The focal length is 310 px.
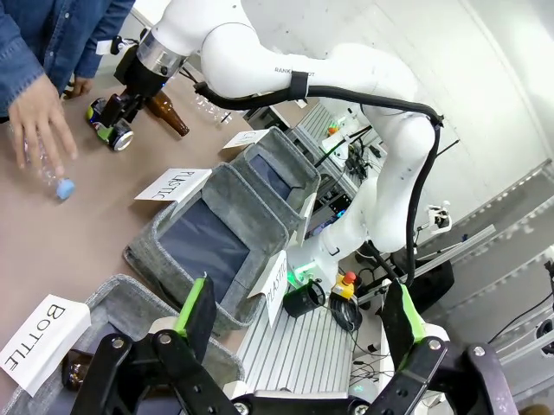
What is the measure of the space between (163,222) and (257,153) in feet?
1.57

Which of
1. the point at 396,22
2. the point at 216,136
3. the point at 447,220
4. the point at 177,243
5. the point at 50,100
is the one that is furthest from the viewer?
the point at 396,22

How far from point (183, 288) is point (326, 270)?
630 mm

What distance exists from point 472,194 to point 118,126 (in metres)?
3.55

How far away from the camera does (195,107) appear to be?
92.7 cm

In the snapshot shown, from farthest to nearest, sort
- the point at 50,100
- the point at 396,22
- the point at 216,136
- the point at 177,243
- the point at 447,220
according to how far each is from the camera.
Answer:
the point at 396,22 > the point at 447,220 > the point at 216,136 > the point at 177,243 > the point at 50,100

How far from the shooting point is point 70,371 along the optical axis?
292 mm

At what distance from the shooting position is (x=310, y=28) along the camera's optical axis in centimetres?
257.0

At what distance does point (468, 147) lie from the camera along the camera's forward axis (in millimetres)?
2833

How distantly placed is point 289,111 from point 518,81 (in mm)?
2484

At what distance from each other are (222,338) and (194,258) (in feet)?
0.51

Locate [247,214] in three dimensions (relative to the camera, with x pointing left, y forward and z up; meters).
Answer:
(0.079, 0.680, 0.020)

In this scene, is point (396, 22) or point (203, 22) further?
point (396, 22)

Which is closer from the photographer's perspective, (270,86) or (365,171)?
(270,86)

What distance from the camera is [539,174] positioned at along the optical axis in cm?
267.8

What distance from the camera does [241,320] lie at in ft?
1.72

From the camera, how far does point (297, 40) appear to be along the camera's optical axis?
2.65 meters

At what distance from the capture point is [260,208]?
2.197ft

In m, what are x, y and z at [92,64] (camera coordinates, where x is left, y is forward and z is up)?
(0.415, 0.528, 0.347)

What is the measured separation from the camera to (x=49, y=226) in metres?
0.39

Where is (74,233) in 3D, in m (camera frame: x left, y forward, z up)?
(0.334, 0.422, -0.016)

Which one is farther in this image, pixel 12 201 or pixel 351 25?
pixel 351 25

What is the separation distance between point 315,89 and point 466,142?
3.12m
